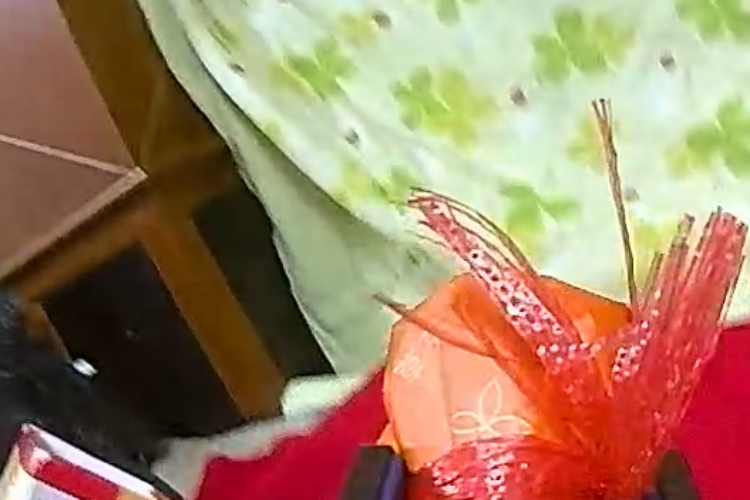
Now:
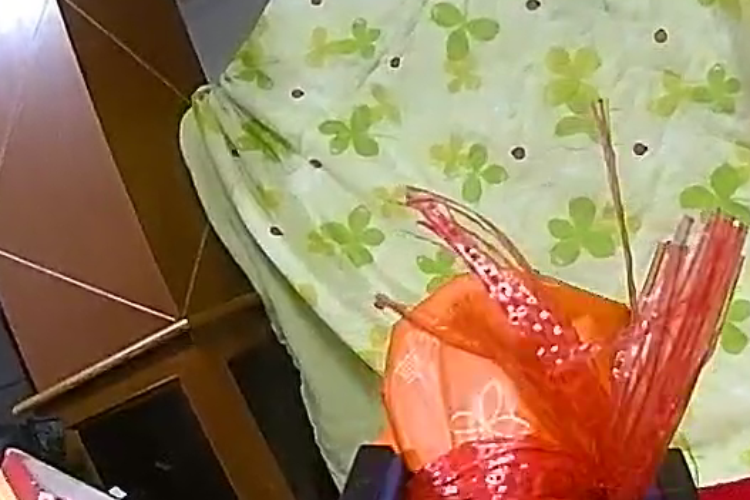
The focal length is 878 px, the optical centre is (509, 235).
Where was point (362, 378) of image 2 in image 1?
[335, 220]
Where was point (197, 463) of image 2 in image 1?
[167, 329]
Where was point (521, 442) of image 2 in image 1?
moved
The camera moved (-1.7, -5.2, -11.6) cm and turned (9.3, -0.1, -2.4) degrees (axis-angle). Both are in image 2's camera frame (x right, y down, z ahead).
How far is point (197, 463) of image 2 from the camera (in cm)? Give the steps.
Same point in image 1: (167, 329)
Lens distortion: too large to triangulate
Estimated depth ≈ 132.8 cm
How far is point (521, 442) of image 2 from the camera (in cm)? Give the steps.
Same point in image 1: it moved, so can't triangulate
Estimated depth ≈ 11.3 cm
